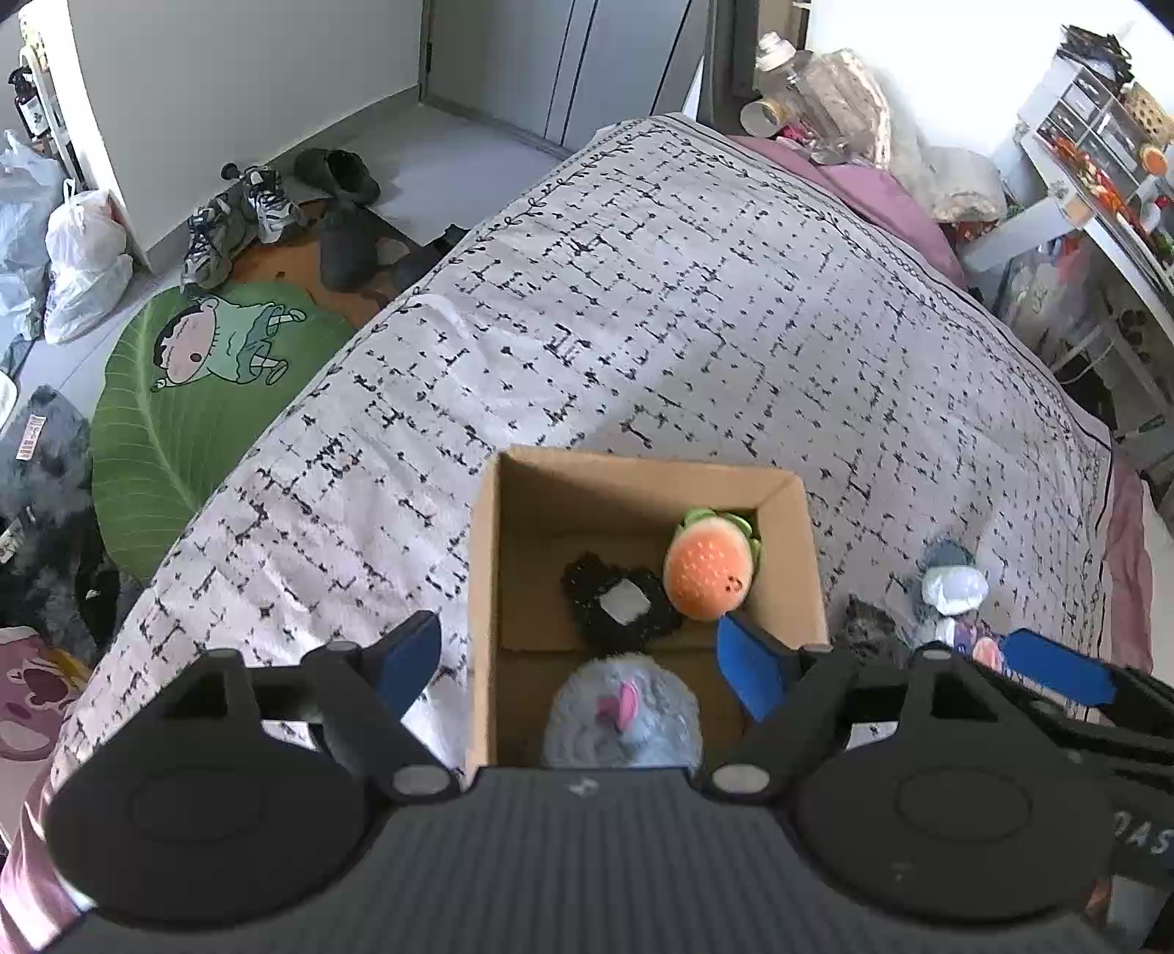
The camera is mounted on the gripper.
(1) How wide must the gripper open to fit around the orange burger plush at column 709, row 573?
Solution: Around 5.2 cm.
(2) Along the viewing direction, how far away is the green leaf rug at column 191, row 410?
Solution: Around 78.9 cm.
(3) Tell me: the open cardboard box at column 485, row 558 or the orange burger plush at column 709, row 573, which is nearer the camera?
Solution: The open cardboard box.
